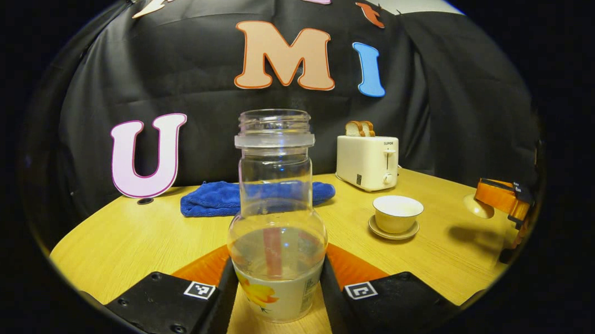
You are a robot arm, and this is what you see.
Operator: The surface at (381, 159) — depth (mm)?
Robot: 415 millimeters
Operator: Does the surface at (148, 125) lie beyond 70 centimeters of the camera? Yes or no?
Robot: no
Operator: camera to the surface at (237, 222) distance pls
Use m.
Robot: 0.088 meters
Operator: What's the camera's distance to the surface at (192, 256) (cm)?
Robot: 18.1 centimeters
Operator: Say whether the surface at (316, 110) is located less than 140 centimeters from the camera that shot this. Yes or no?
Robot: yes
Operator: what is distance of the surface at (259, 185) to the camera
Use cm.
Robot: 8.0 centimeters
